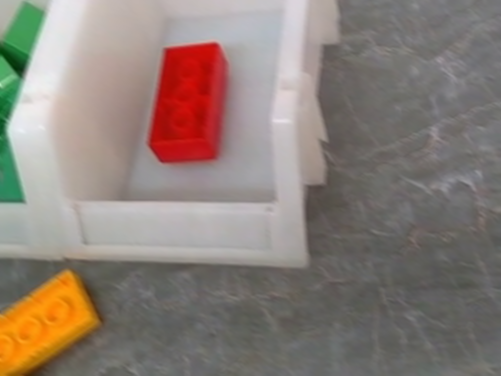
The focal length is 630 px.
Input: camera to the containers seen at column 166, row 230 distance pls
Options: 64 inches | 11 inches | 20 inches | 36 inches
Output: 11 inches
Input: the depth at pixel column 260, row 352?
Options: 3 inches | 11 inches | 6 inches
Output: 11 inches
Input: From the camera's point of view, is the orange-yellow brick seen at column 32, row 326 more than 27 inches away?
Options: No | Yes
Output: No
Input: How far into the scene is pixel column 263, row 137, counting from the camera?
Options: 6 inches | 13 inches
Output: 13 inches
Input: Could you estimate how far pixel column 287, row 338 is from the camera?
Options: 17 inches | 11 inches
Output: 11 inches
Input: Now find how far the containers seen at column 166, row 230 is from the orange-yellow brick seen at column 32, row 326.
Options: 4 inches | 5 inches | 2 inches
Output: 4 inches
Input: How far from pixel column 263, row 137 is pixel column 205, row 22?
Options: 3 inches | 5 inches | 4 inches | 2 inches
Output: 4 inches
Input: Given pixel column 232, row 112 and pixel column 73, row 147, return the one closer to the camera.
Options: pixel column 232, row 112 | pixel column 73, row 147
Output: pixel column 73, row 147
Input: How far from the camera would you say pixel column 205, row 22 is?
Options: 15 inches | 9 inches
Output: 15 inches
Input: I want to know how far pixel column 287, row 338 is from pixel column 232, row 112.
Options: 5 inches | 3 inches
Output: 5 inches
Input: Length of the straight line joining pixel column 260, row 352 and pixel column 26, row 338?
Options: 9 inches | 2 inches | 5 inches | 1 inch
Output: 5 inches
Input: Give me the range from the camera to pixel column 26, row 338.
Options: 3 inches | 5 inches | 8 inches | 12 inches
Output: 12 inches
